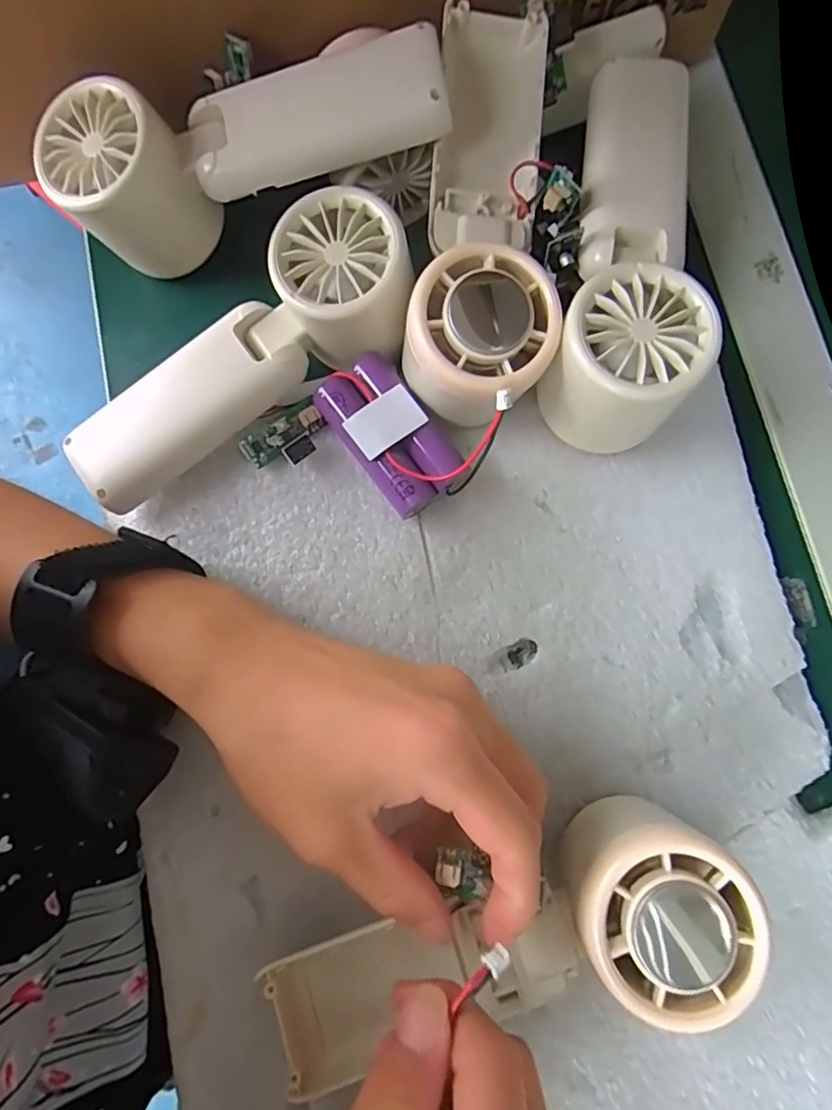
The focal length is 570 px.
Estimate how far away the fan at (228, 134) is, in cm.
24.1
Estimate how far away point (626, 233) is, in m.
0.211
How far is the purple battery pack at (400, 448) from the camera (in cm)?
24.3
